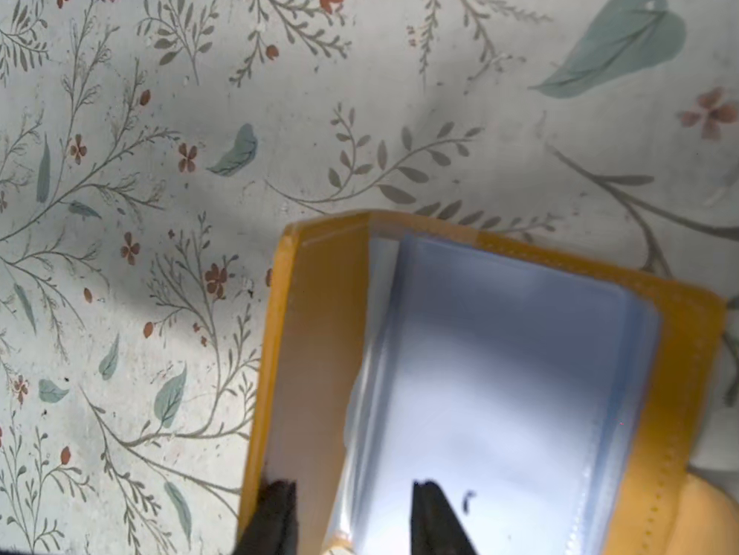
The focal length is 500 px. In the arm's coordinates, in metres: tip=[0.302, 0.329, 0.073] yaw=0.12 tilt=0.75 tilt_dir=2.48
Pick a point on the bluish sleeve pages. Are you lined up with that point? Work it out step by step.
Bluish sleeve pages: at (499, 391)
Going straight down, the gripper lands at: (445, 433)
Error right in the image ≈ 0.014 m
Error up in the image ≈ 0.011 m
Image right, in the arm's axes = (cos(yaw), sin(yaw)) = (cos(0.12), sin(0.12)) = (0.993, 0.120)
Image up, in the arm's axes = (-sin(yaw), cos(yaw)) = (-0.120, 0.993)
Move = error right × image right + error up × image up = 0.014 × (0.993, 0.120) + 0.011 × (-0.120, 0.993) = (0.013, 0.013) m
New position = tip + move = (0.302, 0.329) + (0.013, 0.013) = (0.315, 0.342) m
Distance to move = √(0.013² + 0.013²) = 0.018 m
Lined up (within 0.02 m)? 0.018 < 0.02, so yes
